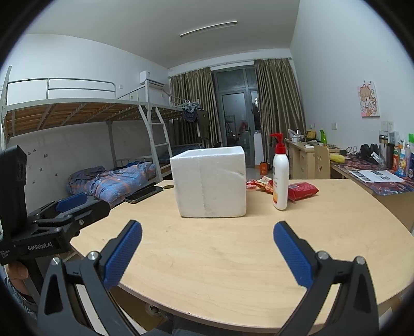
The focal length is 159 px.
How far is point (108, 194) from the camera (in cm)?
122.7
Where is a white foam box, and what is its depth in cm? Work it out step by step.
Position in the image: (209, 182)
Edge pixels: (174, 186), (246, 180)
Apparent size = sqrt((246 - 174)^2 + (186 - 180)^2) = 72 px
Real size: about 17.3 cm
Distance from the camera = focal length * real size / apparent size = 159 * 17.3 / 72 = 38.2 cm
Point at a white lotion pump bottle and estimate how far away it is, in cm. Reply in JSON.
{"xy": [280, 176], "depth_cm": 36.1}
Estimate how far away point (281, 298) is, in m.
0.147
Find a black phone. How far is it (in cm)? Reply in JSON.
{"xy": [143, 194], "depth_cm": 59.4}
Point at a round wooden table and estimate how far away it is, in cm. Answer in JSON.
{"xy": [233, 253], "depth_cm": 26.0}
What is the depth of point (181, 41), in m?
2.446
